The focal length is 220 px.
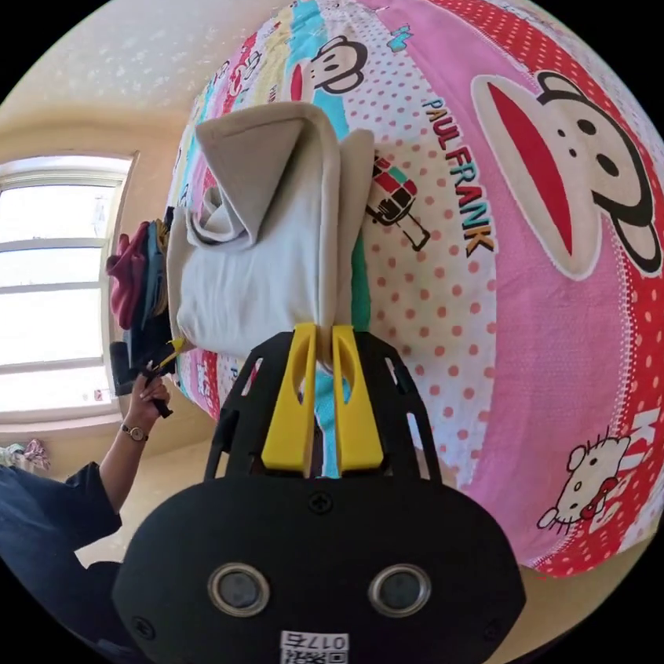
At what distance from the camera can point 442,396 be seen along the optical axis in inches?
6.00

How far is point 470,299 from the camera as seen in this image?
5.53 inches

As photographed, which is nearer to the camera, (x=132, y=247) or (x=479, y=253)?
(x=479, y=253)

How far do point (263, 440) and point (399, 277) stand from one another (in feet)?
0.524

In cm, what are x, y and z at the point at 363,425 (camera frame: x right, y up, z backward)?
(1.1, -3.1, -7.0)

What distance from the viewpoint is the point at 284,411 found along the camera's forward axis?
0.236ft

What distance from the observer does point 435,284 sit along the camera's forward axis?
0.158 meters

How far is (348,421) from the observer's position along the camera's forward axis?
7.0 centimetres

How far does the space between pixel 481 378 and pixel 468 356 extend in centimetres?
1.9

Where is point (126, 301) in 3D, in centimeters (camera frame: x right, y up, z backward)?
(-58.0, 8.8, -45.0)

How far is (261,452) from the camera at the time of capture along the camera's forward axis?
60 millimetres

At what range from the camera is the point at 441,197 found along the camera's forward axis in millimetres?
146

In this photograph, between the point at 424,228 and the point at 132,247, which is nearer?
the point at 424,228

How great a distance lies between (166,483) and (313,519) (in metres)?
1.667

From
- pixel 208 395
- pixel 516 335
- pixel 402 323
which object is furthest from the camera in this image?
pixel 208 395

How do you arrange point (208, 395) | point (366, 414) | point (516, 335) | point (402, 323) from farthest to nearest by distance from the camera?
point (208, 395)
point (402, 323)
point (516, 335)
point (366, 414)

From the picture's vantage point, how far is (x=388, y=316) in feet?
0.611

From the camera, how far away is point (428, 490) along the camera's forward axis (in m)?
0.046

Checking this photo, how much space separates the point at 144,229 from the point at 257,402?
814mm

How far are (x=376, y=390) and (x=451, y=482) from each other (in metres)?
0.136

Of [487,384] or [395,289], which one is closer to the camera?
[487,384]

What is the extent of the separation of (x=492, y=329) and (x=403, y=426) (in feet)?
0.367

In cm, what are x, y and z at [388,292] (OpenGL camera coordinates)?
(4.9, 3.4, -18.4)
